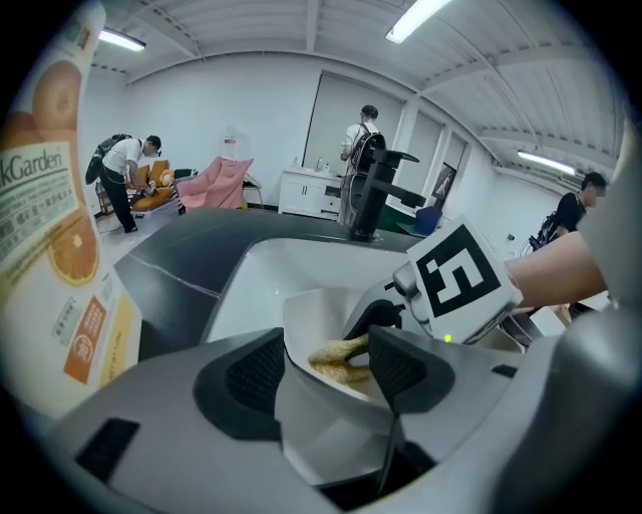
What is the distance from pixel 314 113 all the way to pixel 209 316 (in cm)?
307.9

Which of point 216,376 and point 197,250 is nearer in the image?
point 216,376

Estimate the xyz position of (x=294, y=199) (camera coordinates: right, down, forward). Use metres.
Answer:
(-0.455, -0.844, 2.201)

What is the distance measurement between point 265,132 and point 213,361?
9.658 ft

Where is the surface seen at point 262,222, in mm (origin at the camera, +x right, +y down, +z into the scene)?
(-129, -67, 297)

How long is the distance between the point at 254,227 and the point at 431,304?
29.2cm

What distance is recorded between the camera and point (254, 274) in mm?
219

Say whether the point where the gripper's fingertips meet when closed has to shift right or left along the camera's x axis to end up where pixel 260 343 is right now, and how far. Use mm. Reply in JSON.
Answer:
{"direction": "left", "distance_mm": 39}

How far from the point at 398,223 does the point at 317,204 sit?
4.200ft

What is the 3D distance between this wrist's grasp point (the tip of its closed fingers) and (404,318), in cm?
8.1

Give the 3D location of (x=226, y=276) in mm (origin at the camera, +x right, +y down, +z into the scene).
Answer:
(-115, 26, 158)

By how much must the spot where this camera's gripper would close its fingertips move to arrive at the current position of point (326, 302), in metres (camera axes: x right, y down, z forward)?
(-0.004, 0.042, 0.183)

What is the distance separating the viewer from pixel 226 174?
161.7cm

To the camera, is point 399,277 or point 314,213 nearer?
point 399,277

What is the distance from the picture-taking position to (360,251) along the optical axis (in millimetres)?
309

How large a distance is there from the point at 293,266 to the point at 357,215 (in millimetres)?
178

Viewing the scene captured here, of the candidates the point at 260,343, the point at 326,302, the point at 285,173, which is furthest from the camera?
the point at 285,173

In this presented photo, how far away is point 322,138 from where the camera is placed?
2.22 metres

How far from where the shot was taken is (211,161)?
2.02m

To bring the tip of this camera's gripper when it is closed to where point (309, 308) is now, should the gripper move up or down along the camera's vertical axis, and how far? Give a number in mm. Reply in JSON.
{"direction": "down", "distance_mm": 41}

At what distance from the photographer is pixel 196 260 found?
0.522 feet

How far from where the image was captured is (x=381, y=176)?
266 mm

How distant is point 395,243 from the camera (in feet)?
1.16

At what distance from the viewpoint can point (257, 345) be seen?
0.06m

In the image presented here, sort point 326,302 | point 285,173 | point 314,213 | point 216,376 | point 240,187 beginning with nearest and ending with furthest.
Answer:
point 216,376
point 326,302
point 240,187
point 285,173
point 314,213

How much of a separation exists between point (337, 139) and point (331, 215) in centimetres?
138.8
